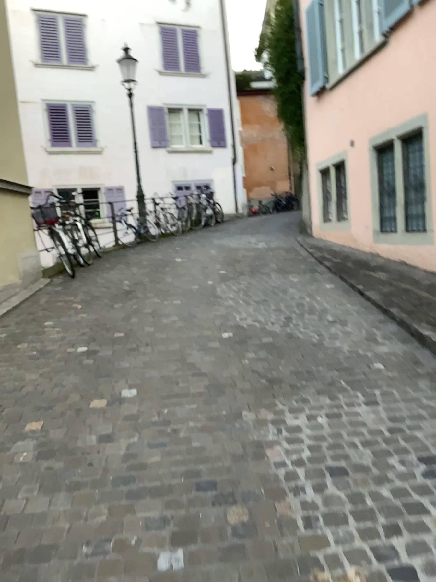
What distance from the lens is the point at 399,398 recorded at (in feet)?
9.65

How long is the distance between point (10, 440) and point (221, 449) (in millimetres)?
1114

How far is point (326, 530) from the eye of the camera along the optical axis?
1952mm

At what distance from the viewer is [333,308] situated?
4.75m

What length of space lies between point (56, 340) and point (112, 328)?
496 mm

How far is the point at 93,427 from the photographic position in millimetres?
2806

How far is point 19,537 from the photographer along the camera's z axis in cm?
201

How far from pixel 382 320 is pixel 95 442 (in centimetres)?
273

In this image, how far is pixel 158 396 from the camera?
3178 millimetres

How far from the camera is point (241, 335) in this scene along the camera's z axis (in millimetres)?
4241

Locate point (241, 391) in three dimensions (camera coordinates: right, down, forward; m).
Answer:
(0.14, 0.61, 3.19)

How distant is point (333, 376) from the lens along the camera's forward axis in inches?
130

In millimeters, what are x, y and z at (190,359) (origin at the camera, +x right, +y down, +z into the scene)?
(-200, 497, 3777)

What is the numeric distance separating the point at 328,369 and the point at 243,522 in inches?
62.8

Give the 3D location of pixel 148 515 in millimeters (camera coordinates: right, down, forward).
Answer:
(-274, 889, 2088)

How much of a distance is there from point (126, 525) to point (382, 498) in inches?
39.9

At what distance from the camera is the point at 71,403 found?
10.2 feet

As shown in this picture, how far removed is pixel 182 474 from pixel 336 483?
2.19ft
